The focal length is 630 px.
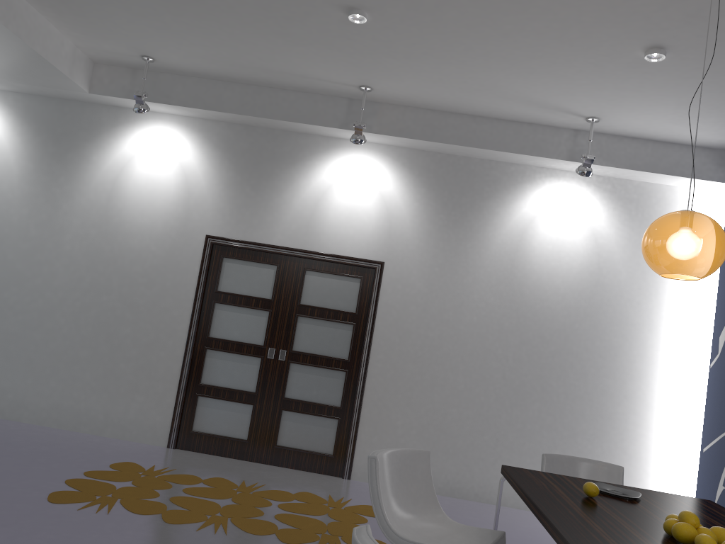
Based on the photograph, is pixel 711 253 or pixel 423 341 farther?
pixel 423 341

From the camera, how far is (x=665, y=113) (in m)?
5.10

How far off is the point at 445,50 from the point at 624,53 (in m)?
1.22

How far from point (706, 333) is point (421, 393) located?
2.70 meters

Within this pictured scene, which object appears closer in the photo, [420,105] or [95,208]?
[420,105]

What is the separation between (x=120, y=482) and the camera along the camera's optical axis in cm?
464

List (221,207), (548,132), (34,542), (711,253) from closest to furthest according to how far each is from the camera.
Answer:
(711,253)
(34,542)
(548,132)
(221,207)

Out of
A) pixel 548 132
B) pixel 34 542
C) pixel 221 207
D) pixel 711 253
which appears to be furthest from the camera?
pixel 221 207

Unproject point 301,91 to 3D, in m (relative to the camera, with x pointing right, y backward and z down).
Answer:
(-0.57, -5.89, -1.70)

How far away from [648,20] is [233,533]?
4067 mm

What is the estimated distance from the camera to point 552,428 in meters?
5.80

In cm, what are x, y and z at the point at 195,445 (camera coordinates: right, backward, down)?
(-159, -595, 165)

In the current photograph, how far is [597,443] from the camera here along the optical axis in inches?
227

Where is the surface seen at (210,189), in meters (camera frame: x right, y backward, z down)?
(-1.49, -6.17, -0.81)

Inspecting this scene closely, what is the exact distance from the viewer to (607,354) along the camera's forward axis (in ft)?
19.2

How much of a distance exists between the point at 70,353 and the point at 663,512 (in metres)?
5.29

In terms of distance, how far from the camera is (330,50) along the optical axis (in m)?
4.92

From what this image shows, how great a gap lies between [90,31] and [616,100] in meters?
4.37

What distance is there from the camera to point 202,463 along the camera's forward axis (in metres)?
5.57

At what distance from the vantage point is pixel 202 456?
5826 mm

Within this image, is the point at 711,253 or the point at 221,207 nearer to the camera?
the point at 711,253

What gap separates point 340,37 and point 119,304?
10.9 feet

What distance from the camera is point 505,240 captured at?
5988mm
